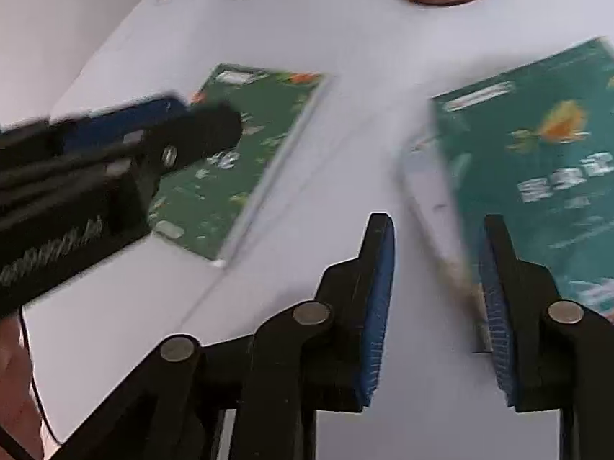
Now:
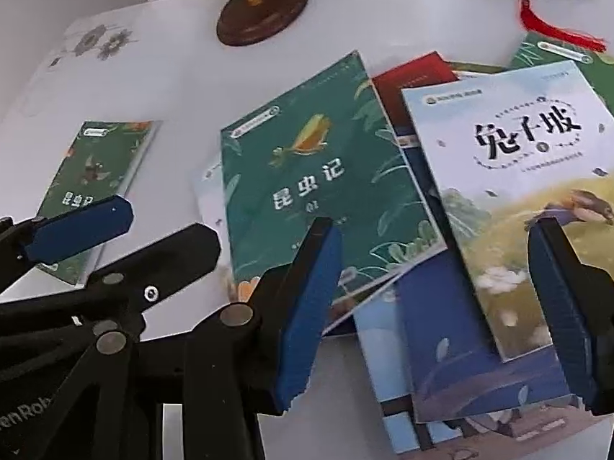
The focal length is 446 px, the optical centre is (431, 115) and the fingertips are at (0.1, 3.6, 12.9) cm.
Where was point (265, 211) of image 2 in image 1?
[509, 201]
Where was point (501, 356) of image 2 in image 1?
out of view
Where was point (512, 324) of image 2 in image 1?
out of view
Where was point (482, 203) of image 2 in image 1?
out of view
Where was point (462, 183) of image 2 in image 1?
out of view
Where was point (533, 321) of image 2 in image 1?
out of view
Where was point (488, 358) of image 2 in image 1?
out of view
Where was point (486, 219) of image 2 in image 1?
out of view
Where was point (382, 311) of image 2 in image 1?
out of view
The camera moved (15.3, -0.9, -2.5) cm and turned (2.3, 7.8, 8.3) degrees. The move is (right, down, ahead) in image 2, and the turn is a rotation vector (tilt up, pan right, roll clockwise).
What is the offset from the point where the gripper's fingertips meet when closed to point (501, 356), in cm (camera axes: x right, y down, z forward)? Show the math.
Same point in image 1: out of view, so can't triangulate
Estimated depth: about 22.3 cm
Right of the camera: about 4.0 cm
Down from the camera: about 13.6 cm
Offset = (right, down, depth) - fingertips = (4.0, 13.6, 22.3) - (0.1, 3.6, 12.9) = (3.9, 10.0, 9.4) cm
Between the fingers? no
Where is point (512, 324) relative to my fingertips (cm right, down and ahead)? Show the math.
Same point in image 1: out of view, so can't triangulate
Estimated depth: about 23.5 cm
Right of the camera: about 4.6 cm
Down from the camera: about 12.1 cm
Offset = (right, down, depth) - fingertips = (4.6, 12.1, 23.5) - (0.1, 3.6, 12.9) = (4.5, 8.5, 10.6) cm
Between the fingers? no
